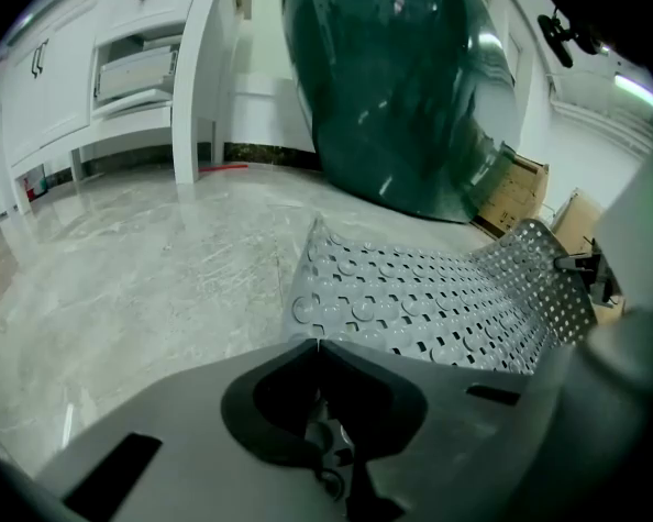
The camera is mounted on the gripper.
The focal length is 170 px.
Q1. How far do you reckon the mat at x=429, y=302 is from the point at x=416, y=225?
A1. 31.6 cm

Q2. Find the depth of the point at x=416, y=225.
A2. 42.2 cm

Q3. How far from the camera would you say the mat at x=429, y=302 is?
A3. 17.1 cm

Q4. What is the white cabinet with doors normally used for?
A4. Storing things

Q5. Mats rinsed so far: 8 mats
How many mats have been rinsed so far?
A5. 8 mats

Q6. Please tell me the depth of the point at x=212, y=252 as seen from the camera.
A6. 16.4 cm

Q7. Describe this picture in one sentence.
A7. A wrist or gripper camera looks across a shiny pale floor at a clear bumpy mat with holes, a large glossy dark green object, white cabinets and some cardboard boxes.

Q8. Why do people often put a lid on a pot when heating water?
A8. A lid keeps the heat in, so the water boils sooner.

